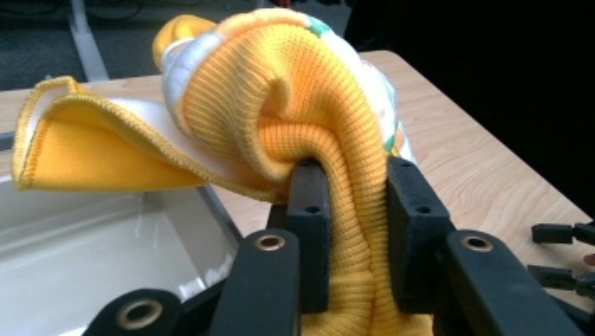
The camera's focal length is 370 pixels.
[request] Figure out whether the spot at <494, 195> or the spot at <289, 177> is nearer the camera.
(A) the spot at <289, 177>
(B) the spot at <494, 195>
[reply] A
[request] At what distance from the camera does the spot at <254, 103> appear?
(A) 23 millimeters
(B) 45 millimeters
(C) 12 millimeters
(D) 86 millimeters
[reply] D
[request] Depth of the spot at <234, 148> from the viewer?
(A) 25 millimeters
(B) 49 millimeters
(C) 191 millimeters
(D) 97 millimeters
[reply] D
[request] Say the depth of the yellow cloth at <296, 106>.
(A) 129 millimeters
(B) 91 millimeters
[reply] B
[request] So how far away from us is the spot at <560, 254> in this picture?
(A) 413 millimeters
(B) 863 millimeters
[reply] A
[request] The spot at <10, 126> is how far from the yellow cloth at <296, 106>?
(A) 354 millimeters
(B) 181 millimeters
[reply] A
